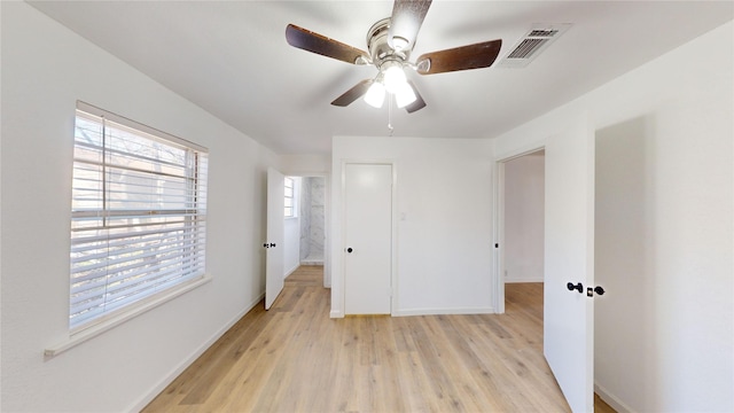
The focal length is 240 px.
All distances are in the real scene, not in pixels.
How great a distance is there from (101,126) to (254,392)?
203 centimetres

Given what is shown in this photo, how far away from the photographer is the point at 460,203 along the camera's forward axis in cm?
316

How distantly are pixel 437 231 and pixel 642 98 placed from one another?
6.81ft

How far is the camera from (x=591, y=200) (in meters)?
1.50

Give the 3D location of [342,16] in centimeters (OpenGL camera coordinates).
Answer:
(-11, 87, -110)

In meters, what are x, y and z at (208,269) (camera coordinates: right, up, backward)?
(-1.55, -0.61, -2.35)

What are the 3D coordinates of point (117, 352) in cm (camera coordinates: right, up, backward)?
(-154, -90, -149)

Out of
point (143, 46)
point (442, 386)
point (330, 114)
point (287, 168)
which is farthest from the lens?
point (287, 168)

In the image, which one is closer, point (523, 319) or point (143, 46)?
point (143, 46)

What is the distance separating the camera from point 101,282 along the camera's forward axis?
1.41 meters

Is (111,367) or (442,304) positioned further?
(442,304)

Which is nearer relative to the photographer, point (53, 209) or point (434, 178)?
point (53, 209)

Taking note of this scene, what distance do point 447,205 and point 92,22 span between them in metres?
3.24

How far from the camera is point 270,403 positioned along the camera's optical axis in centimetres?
170

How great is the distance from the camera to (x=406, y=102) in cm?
126

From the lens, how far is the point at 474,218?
10.4ft

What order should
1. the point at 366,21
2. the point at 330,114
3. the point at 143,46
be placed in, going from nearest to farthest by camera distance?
the point at 366,21
the point at 143,46
the point at 330,114

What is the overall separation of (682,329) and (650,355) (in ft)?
0.91

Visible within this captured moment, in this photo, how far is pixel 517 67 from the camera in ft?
4.87

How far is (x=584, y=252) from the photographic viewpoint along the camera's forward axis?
5.00 ft

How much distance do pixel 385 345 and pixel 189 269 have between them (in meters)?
1.98

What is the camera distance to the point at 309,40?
95cm

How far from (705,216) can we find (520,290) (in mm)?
3124
